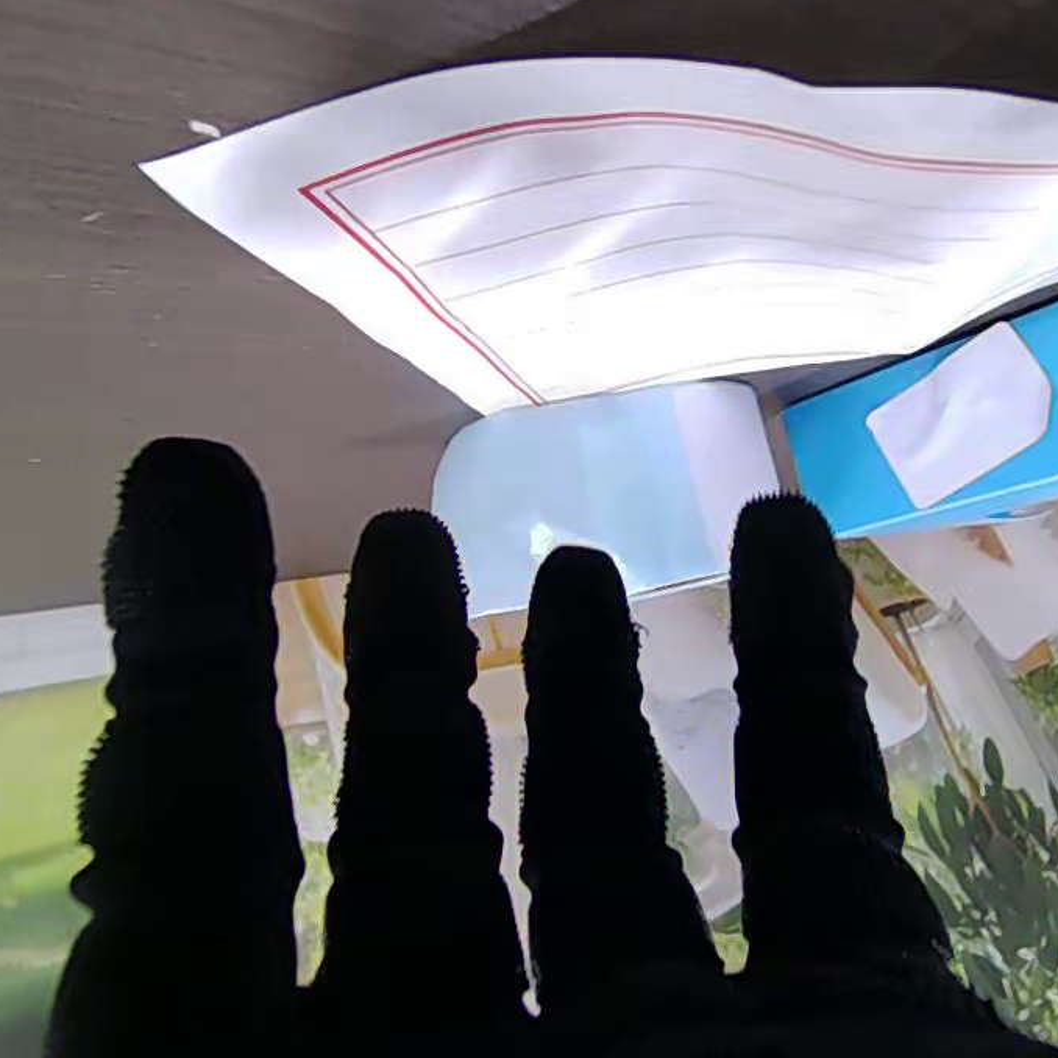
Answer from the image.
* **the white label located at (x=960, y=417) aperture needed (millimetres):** 41
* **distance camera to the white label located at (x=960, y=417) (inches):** 11.7
